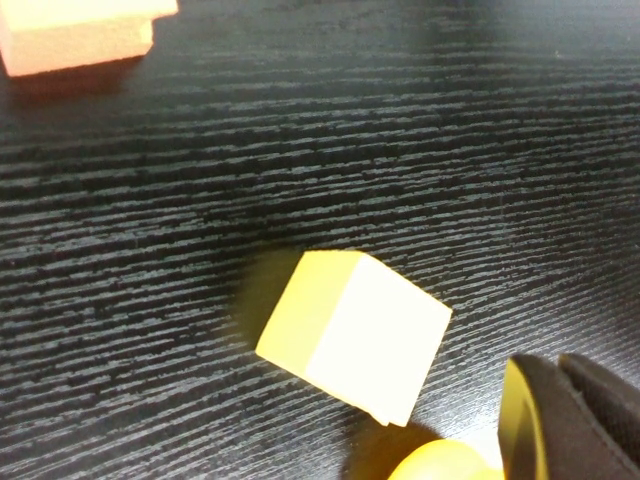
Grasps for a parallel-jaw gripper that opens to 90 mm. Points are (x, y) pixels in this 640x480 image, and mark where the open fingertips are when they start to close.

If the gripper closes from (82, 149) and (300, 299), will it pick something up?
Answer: No

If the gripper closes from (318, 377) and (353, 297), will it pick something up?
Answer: No

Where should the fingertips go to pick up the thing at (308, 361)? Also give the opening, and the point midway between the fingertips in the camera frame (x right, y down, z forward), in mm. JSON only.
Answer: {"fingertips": [[294, 434], [374, 247]], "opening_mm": 64, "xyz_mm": [6, 28, 191]}

